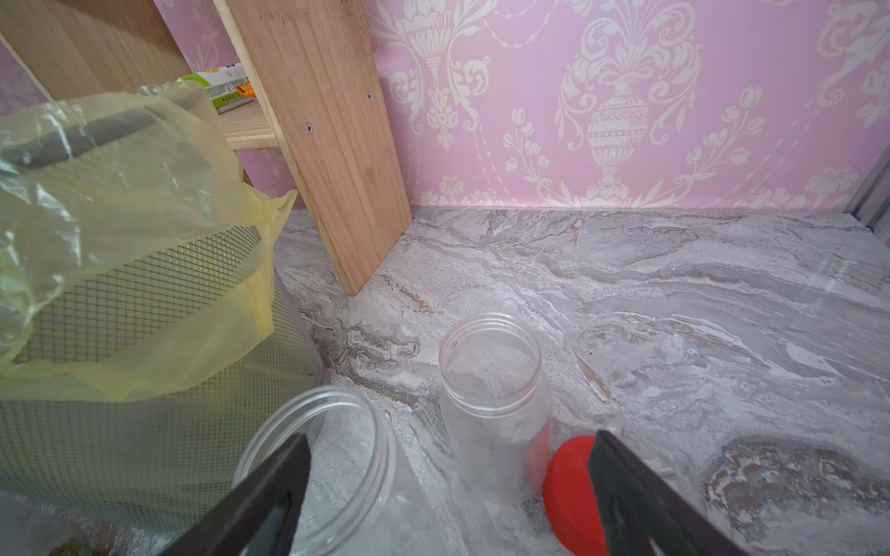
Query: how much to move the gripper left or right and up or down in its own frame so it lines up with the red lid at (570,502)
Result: 83 millimeters right; 134 millimeters down
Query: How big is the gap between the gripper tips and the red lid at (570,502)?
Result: 169 millimeters
